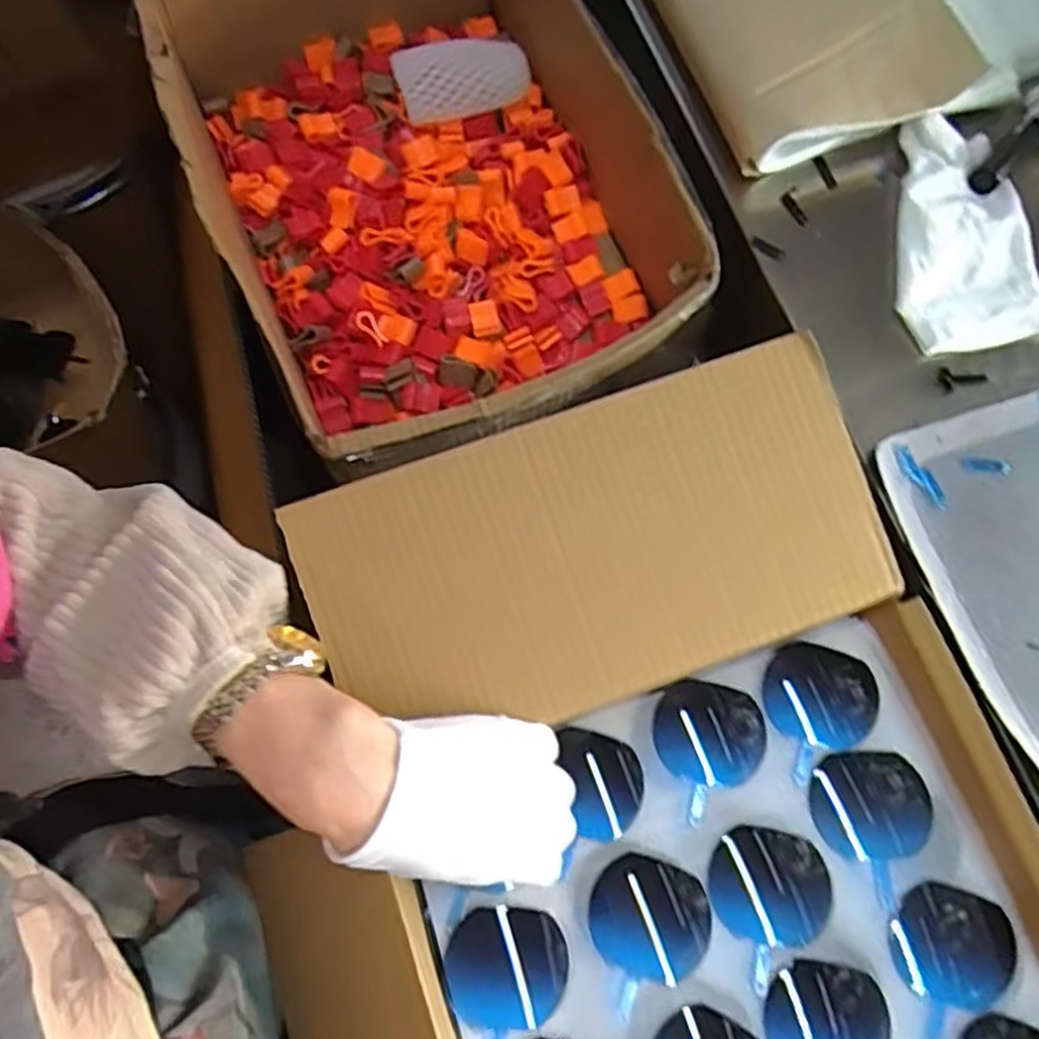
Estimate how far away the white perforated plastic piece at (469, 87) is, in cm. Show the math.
Edges: (400, 93), (529, 63)
Physical span ≈ 10.6 cm
Span in pixels = sqrt((529 - 400)^2 + (93 - 63)^2) = 132 px
Focal length ≈ 750 px
Distance from the camera = focal length * physical span / span in pixels = 750 * 10.6 / 132 = 60.2 cm
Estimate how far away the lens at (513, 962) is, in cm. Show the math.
Edges: (504, 906), (504, 1035)
Physical span ≈ 6.6 cm
Span in pixels = 1035 - 906 = 129 px
Distance from the camera = focal length * physical span / span in pixels = 750 * 6.6 / 129 = 38.4 cm
